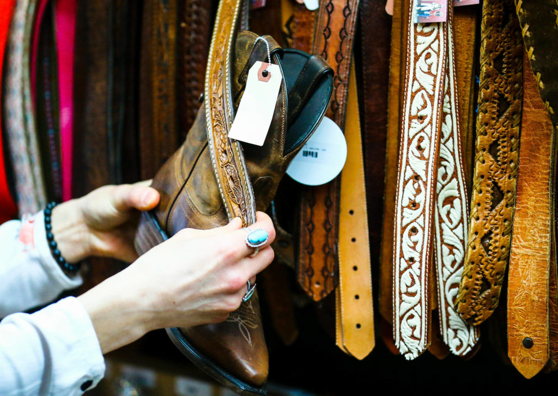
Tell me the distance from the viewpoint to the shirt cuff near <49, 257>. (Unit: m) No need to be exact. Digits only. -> 0.57
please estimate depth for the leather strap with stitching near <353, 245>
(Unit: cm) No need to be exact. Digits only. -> 53
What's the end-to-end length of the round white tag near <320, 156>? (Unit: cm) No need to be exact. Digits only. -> 6
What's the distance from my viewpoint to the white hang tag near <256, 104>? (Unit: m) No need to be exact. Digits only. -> 0.45
